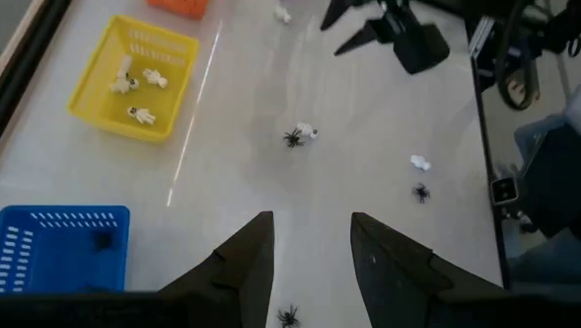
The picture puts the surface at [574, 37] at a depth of 753 mm.
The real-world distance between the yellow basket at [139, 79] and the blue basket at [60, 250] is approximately 238 mm.
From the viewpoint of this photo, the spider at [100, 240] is 356 mm away.
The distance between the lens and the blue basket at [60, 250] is 342 mm.
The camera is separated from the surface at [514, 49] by 798 mm.
